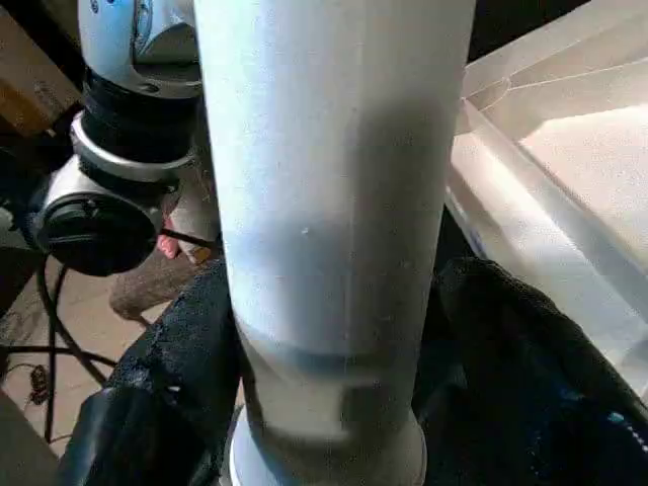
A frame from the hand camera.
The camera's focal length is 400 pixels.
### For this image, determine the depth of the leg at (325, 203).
Around 60 mm.

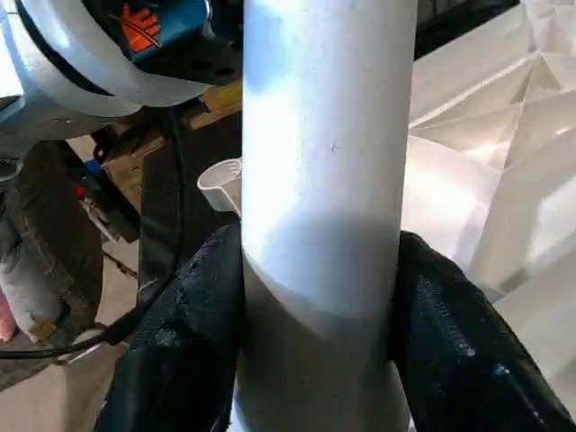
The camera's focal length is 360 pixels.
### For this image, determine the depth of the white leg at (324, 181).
Around 75 mm.

